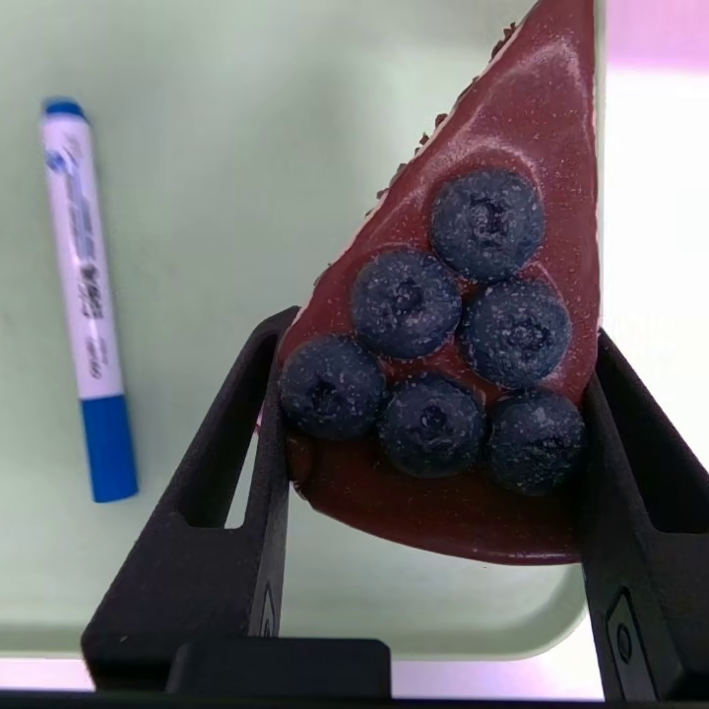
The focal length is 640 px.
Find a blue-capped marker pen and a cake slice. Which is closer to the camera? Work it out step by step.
Blue-capped marker pen: at (65, 124), depth: about 22.7 cm
Cake slice: at (436, 355), depth: about 10.6 cm
Depths: 10.6 < 22.7
Answer: cake slice
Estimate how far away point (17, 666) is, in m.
0.249
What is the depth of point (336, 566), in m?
0.245
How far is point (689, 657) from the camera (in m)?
0.068
